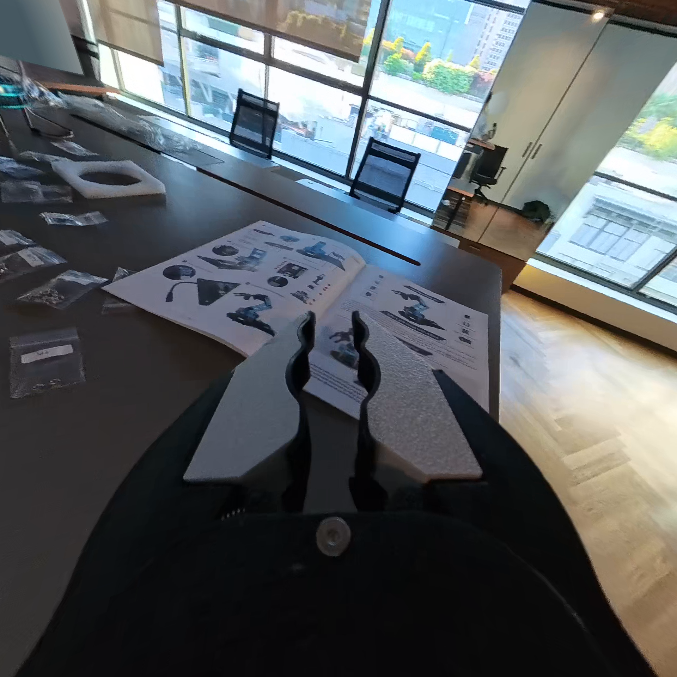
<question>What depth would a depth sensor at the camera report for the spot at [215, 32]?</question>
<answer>3221 mm</answer>
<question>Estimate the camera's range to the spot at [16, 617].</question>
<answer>132 mm</answer>
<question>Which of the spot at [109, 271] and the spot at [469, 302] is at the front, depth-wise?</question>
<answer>The spot at [109, 271]</answer>
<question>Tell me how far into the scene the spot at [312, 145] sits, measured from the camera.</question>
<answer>3487 mm</answer>
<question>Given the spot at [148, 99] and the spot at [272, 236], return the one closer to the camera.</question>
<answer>The spot at [272, 236]</answer>
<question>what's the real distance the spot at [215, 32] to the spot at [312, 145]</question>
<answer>1561 mm</answer>
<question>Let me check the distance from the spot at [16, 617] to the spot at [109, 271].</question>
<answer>296 mm</answer>
